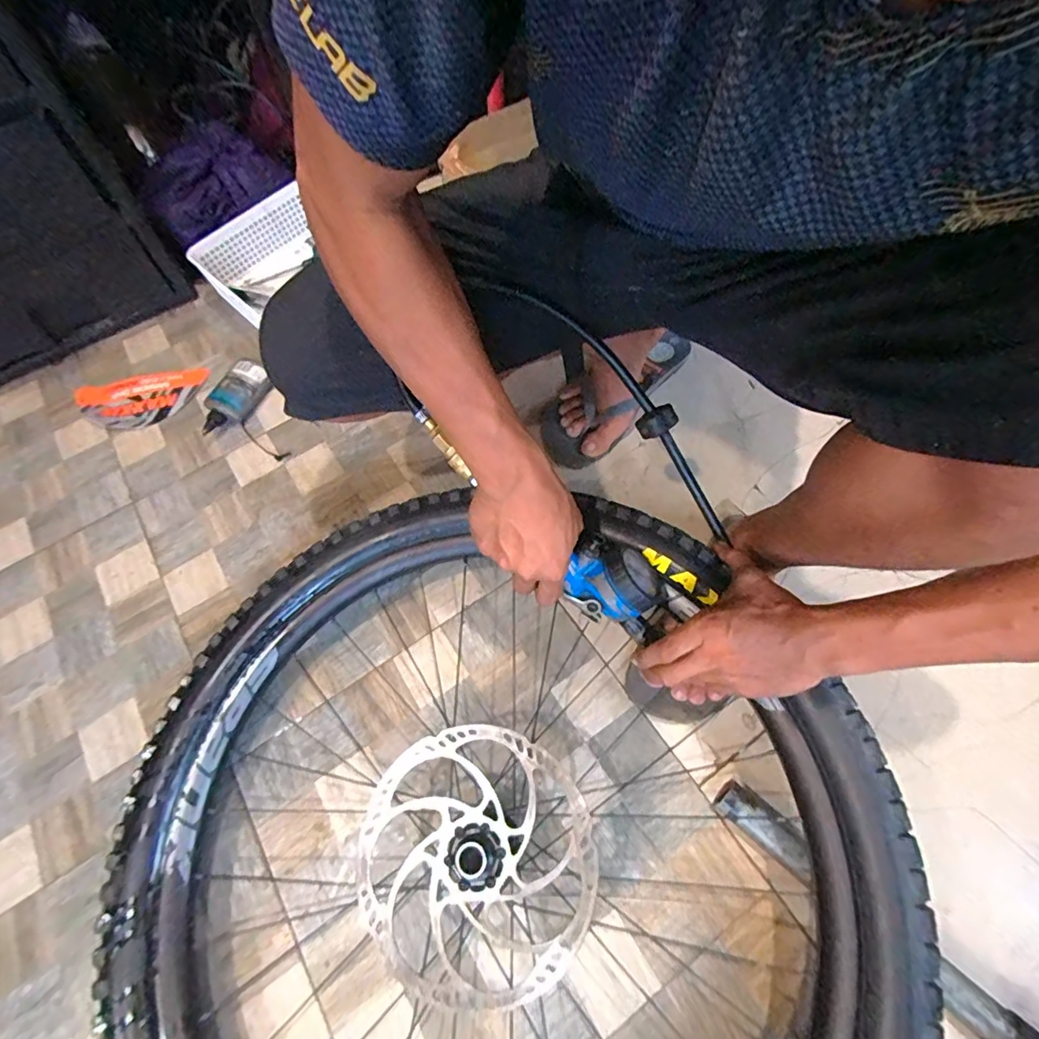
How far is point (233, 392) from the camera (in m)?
0.762
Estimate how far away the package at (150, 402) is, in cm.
79.8
